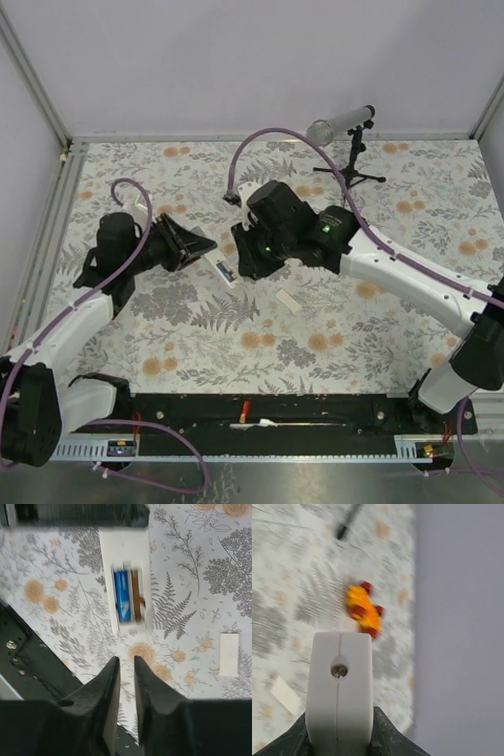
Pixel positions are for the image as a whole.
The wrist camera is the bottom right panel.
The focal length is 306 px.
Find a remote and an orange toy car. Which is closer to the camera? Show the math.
Remote: at (339, 706), depth ≈ 9.1 cm
Orange toy car: at (363, 609), depth ≈ 48.0 cm
Compare the depths: 9.1 < 48.0
Answer: remote
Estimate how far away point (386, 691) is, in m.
0.68
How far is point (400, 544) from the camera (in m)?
0.70
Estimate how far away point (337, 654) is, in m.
0.10
